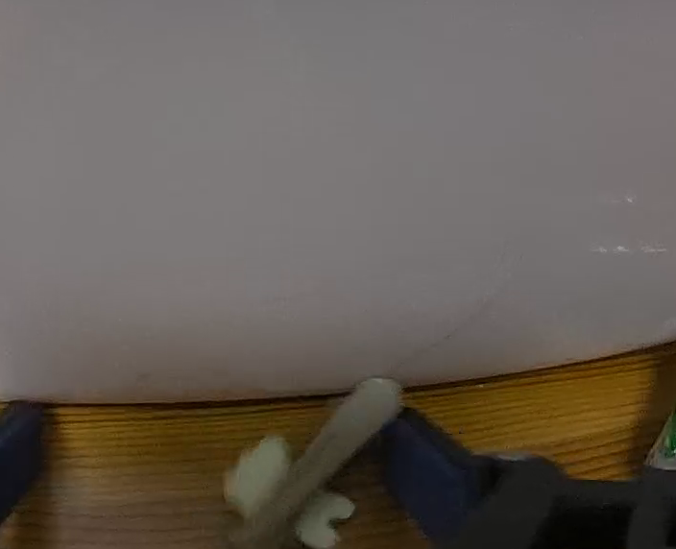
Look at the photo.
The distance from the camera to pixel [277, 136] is 4 inches.
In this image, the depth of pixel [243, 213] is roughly 4 inches.
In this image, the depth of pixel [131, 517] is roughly 6 inches.
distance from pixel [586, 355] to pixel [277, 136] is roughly 5 inches
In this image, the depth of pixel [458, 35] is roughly 4 inches.
